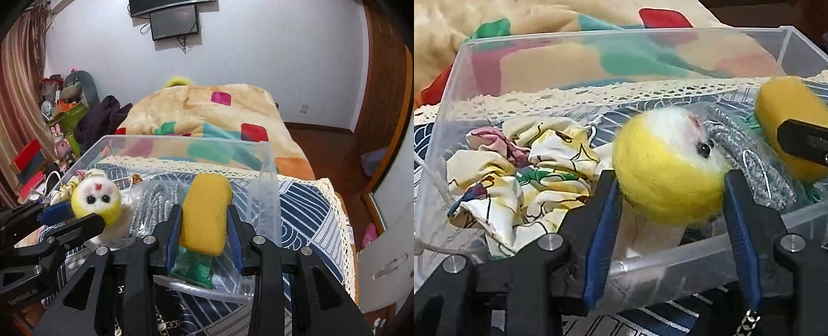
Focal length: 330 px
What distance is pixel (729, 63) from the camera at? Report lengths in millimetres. 253 millimetres.
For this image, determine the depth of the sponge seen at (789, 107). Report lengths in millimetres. 164 millimetres.
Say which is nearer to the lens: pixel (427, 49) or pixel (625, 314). Pixel (625, 314).
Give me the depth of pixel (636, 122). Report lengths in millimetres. 119 millimetres.
